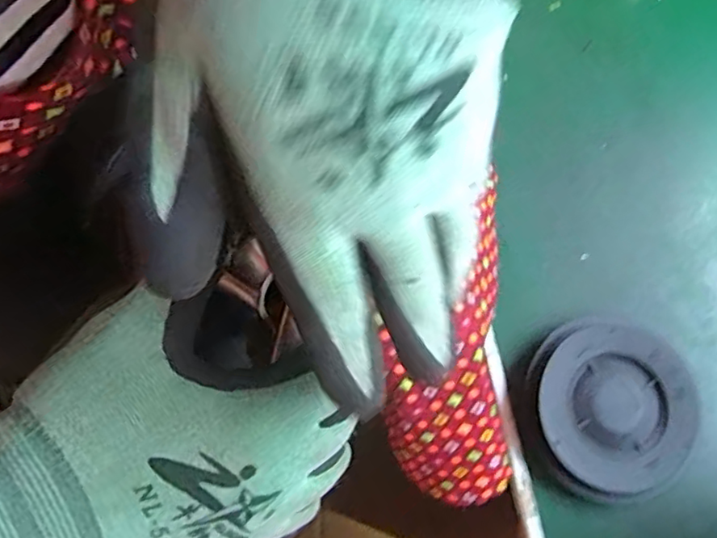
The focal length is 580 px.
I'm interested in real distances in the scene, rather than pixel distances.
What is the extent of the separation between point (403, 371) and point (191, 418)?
6.23 inches

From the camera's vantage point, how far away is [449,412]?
0.353 m

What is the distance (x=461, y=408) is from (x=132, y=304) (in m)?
0.213

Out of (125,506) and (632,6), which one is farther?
(632,6)

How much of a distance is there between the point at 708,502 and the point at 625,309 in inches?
5.64

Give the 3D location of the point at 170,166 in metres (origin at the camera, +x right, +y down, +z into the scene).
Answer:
(-0.043, -0.024, 0.140)

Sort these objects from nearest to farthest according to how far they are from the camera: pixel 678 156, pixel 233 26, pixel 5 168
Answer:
pixel 233 26 < pixel 5 168 < pixel 678 156

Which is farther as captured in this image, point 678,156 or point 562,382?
point 678,156

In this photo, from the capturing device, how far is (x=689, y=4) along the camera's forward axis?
0.500 meters

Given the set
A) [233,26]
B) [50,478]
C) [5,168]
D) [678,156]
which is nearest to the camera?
[233,26]

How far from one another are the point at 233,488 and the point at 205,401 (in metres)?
0.030

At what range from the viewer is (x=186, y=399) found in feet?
0.663

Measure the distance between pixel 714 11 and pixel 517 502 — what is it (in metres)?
0.466

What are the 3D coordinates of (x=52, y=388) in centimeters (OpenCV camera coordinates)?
(-9.2, 3.5, 19.7)

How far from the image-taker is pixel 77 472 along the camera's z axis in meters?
0.193

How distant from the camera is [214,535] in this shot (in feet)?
0.712

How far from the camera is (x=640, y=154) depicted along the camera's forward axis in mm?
462

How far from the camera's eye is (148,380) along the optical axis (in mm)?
201

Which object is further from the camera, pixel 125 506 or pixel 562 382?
pixel 562 382

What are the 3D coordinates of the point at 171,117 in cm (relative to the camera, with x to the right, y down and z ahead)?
(-4.2, -3.5, 13.5)

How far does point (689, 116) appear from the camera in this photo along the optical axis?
1.556 feet

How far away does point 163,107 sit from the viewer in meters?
0.135
